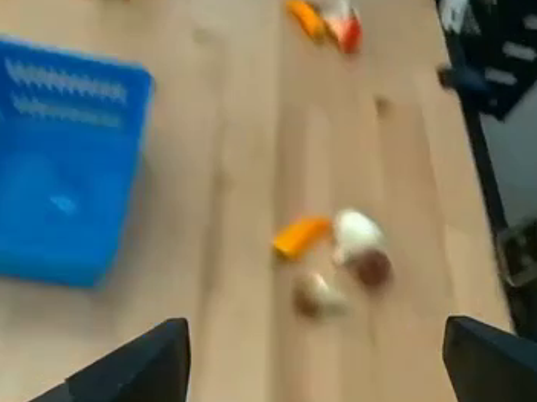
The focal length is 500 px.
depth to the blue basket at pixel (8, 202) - 314 millimeters
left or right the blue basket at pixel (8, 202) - left
